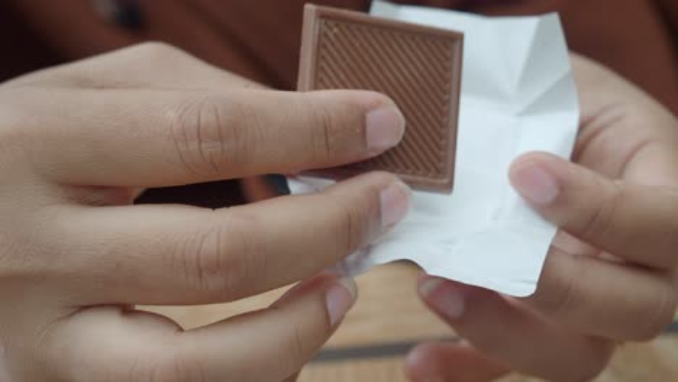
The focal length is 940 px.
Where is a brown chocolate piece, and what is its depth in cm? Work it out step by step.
Position in the image: (396, 77)
Edges: (312, 5), (454, 168)
Span in pixels = sqrt((454 - 312)**2 + (168 - 5)**2) = 216 px
True span ~ 4.1 cm
Depth = focal length * true span / span in pixels = 940 * 4.1 / 216 = 17.8 cm
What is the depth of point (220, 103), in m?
0.158
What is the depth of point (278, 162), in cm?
16.2
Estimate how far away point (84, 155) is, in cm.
15.5
